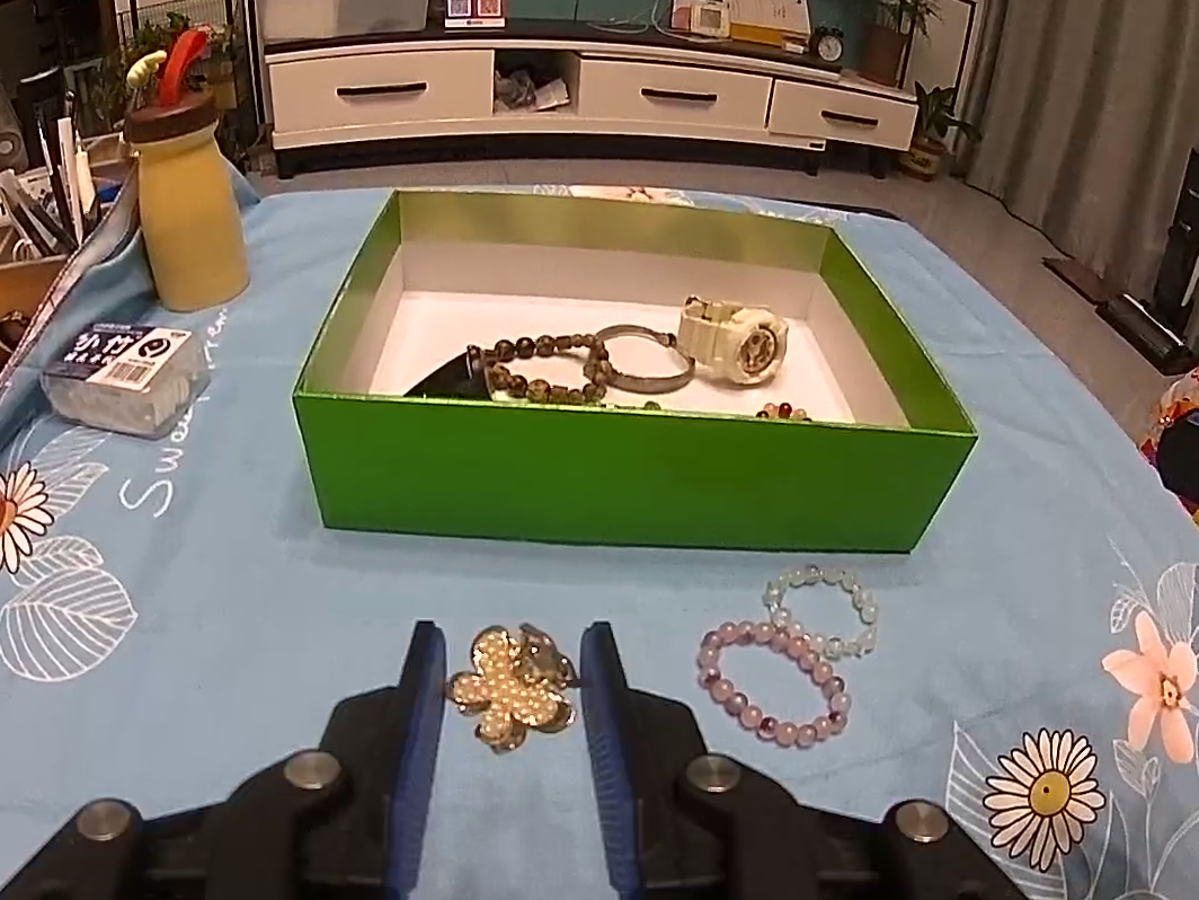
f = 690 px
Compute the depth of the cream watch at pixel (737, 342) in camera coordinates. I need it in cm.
35.1 cm
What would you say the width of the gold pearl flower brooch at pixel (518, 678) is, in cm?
1.9 cm
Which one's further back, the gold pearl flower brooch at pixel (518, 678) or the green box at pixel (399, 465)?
the green box
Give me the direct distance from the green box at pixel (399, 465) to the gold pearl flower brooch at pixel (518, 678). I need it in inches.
6.2 in
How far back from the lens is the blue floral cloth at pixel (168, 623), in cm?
25.2 cm
